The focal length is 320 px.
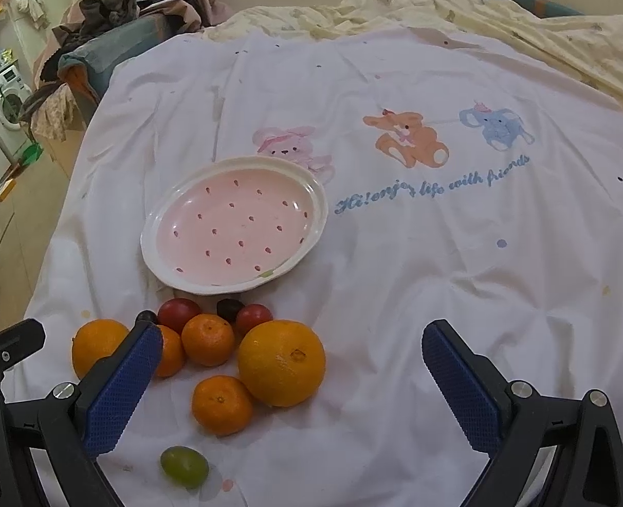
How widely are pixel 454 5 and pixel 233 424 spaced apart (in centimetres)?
140.9

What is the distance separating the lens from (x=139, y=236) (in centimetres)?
32.2

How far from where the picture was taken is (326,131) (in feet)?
1.390

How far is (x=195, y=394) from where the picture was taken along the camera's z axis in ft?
0.650

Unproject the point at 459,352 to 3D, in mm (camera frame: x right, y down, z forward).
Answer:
(46, 31, 87)

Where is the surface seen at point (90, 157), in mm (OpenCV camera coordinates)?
(-372, -158, 424)

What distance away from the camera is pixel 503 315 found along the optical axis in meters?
0.234

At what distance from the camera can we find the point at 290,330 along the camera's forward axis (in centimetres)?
21.4

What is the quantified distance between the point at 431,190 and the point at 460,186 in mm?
38

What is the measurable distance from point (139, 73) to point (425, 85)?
0.565 metres

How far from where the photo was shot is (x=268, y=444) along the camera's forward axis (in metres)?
0.187

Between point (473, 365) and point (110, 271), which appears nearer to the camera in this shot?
point (473, 365)

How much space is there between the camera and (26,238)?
43.83 inches

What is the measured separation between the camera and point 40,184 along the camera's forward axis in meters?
1.411

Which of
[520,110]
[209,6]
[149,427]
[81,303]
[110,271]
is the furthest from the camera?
[209,6]

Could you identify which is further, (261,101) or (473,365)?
(261,101)

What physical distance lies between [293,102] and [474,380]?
1.667 feet
